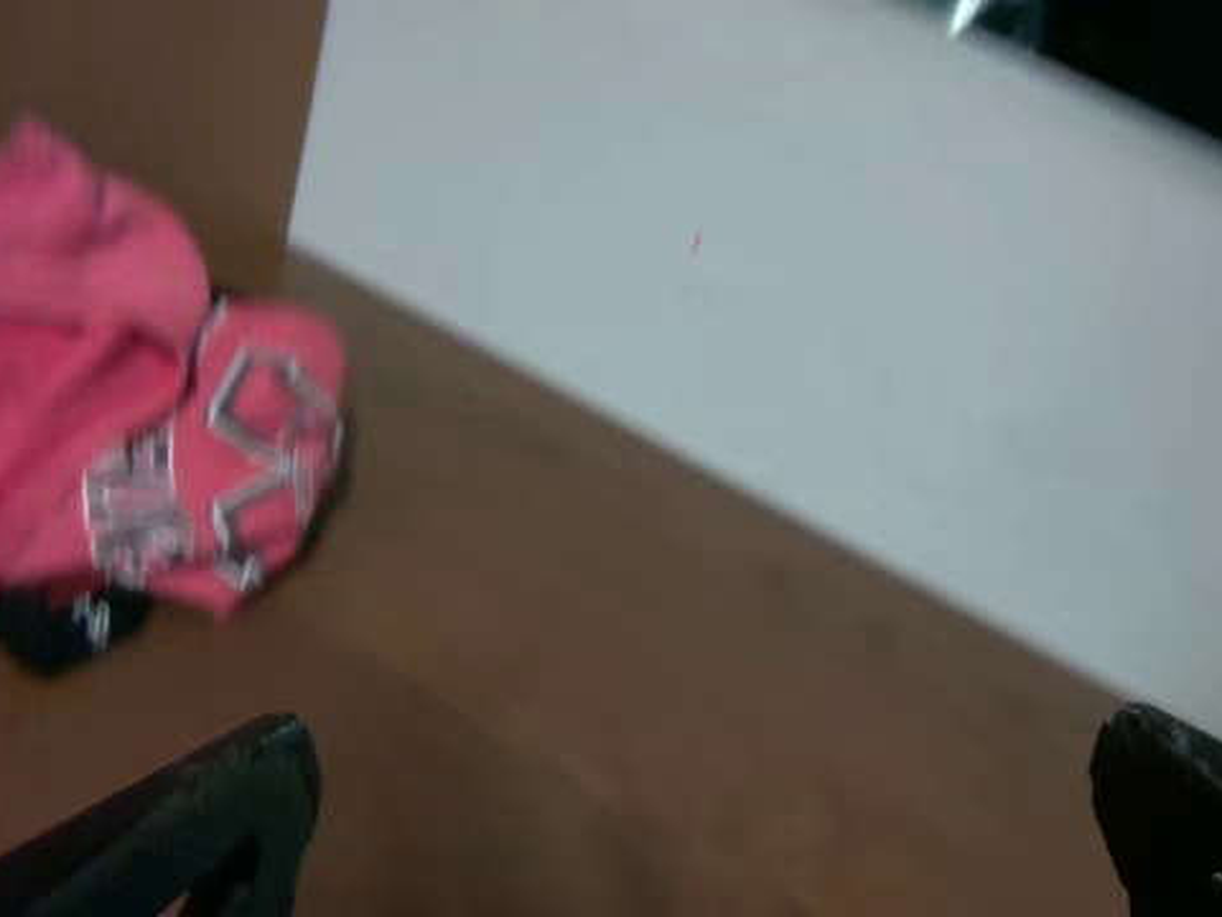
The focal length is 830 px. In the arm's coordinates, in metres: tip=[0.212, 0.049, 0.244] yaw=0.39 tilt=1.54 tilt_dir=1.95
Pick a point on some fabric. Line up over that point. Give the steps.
Fabric: at (49, 291)
Going straight down, the gripper lands: below the picture
Error right in the picture ≈ -0.259 m
Error up in the picture ≈ 0.296 m
Picture right, in the arm's axes = (cos(yaw), sin(yaw)) = (cos(0.39), sin(0.39)) = (0.925, 0.380)
Picture up, in the arm's axes = (-sin(yaw), cos(yaw)) = (-0.380, 0.925)
Move = error right · picture right + error up · picture up = -0.259 · (0.925, 0.380) + 0.296 · (-0.380, 0.925) = (-0.352, 0.175) m
Target = tip + move = (0.212, 0.049) + (-0.352, 0.175) = (-0.140, 0.224) m
Length of the move = √((-0.352)² + 0.175²) = 0.393 m
Lined up before moving (within 0.02 m)? 0.393 ≥ 0.02, so no
